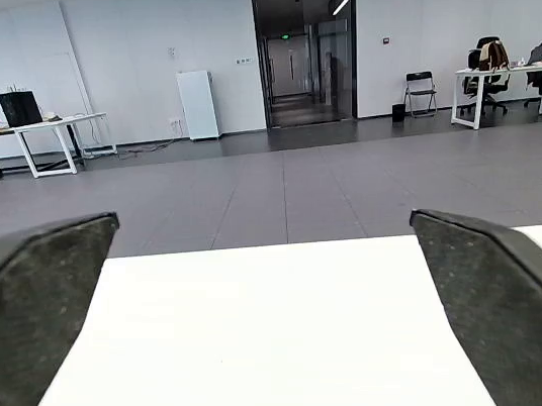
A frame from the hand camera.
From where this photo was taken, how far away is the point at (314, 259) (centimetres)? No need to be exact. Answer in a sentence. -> As far as I can tell, the point at (314, 259) is 45 centimetres from the camera.
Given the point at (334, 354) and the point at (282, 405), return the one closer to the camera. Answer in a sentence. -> In this photo, of the point at (334, 354) and the point at (282, 405), the one closer to the camera is the point at (282, 405).
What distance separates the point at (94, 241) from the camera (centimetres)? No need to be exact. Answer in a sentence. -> From the lens, the point at (94, 241) is about 9 centimetres away.
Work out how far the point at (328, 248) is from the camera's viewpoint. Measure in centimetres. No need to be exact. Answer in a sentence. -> The point at (328, 248) lies at roughly 47 centimetres from the camera.
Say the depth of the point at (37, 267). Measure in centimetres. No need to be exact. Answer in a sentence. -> The distance between the lens and the point at (37, 267) is 7 centimetres.
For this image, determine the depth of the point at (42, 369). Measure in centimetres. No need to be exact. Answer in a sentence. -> The image puts the point at (42, 369) at a depth of 7 centimetres.
